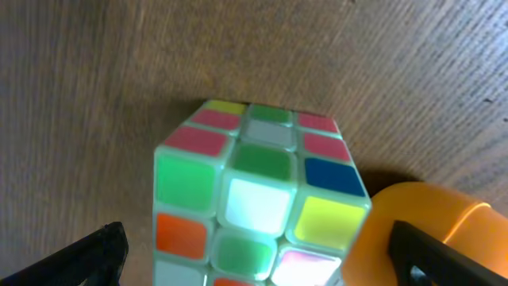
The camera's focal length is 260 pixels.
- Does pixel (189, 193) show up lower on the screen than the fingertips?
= no
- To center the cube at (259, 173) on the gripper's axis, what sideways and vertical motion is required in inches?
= right by 0.1, up by 1.5
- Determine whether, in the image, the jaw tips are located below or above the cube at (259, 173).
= below
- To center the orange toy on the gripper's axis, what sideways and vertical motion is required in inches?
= right by 2.8, up by 0.4
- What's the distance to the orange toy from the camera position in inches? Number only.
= 3.5
